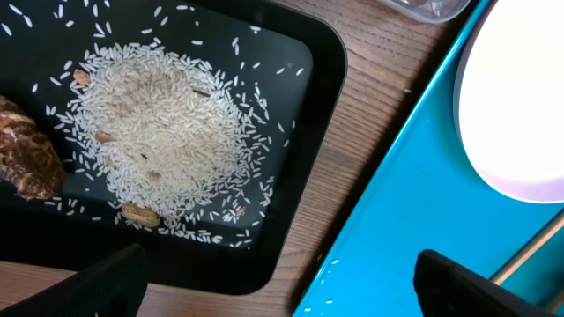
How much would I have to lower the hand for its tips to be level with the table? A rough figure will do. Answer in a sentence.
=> The drop is 12 centimetres.
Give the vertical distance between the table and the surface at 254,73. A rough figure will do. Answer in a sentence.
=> It's 0 centimetres up.
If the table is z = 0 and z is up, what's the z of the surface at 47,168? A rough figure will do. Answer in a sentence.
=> Its height is 2 centimetres.
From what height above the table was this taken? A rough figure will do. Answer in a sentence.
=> The camera is at 19 centimetres.
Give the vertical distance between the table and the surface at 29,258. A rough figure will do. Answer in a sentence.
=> It's 3 centimetres up.
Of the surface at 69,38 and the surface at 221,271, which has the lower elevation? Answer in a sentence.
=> The surface at 69,38 is lower.
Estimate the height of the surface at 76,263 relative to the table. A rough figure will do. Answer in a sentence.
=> It's 3 centimetres up.
